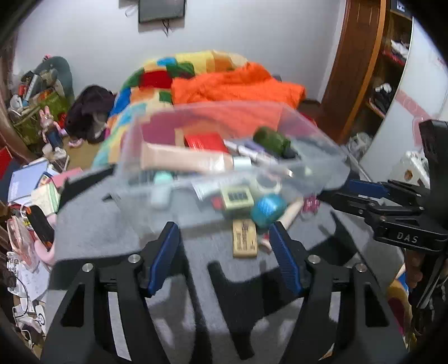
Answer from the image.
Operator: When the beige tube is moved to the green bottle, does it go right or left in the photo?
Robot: Right.
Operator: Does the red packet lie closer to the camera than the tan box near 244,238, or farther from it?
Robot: Farther.
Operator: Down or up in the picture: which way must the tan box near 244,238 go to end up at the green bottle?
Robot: Up.
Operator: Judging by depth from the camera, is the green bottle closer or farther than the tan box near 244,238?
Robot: Farther.
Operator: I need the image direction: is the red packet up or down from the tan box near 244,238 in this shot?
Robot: Up.
